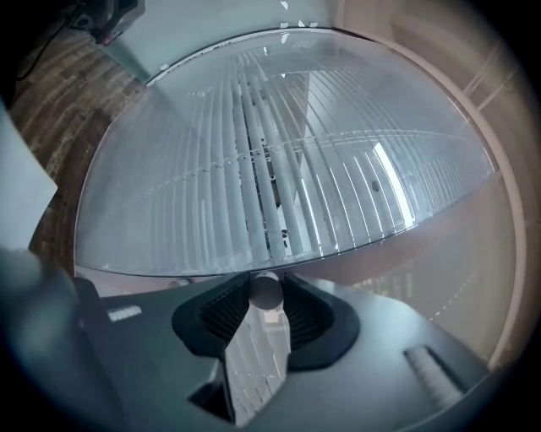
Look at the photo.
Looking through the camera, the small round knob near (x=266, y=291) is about 107 millimetres away.
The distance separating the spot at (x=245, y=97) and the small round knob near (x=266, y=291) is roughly 347 millimetres.
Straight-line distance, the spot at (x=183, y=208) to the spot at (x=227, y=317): 154 millimetres.
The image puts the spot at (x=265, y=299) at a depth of 104 millimetres.
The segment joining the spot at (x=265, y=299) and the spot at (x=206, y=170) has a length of 178 millimetres.
